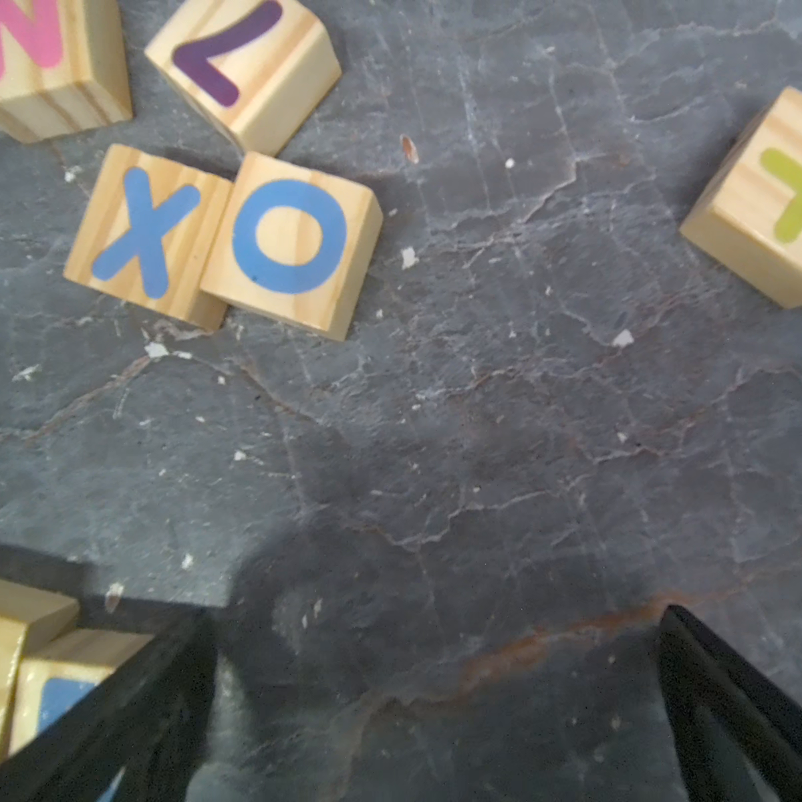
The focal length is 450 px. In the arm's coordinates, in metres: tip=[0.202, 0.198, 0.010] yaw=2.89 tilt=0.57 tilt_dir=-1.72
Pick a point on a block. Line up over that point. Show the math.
Block: at (801, 196)
Where the gripper would land: (440, 635)
Error right in the picture ≈ 0.074 m
Error up in the picture ≈ 0.086 m
Picture right, in the arm's axes = (cos(yaw), sin(yaw)) = (cos(2.89), sin(2.89)) = (-0.969, 0.249)
Picture up, in the arm's axes = (-sin(yaw), cos(yaw)) = (-0.249, -0.969)
Move = error right × picture right + error up × picture up = 0.074 × (-0.969, 0.249) + 0.086 × (-0.249, -0.969) = (-0.093, -0.065) m
Goal = tip + move = (0.202, 0.198) + (-0.093, -0.065) = (0.109, 0.133) m
Distance to move = √((-0.093)² + (-0.065)²) = 0.113 m
Lined up before the move (within 0.02 m)? 0.113 ≥ 0.02, so no
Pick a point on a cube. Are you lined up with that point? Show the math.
Cube: at (302, 221)
Where the gripper would land: (440, 635)
Error right in the picture ≈ -0.028 m
Error up in the picture ≈ 0.083 m
Picture right, in the arm's axes = (cos(yaw), sin(yaw)) = (cos(2.89), sin(2.89)) = (-0.969, 0.249)
Picture up, in the arm's axes = (-sin(yaw), cos(yaw)) = (-0.249, -0.969)
Move = error right × picture right + error up × picture up = -0.028 × (-0.969, 0.249) + 0.083 × (-0.249, -0.969) = (0.006, -0.087) m
Goal = tip + move = (0.202, 0.198) + (0.006, -0.087) = (0.208, 0.111) m
Distance to move = √(0.006² + (-0.087)²) = 0.087 m
Lined up (within 0.02 m)? 0.087 ≥ 0.02, so no
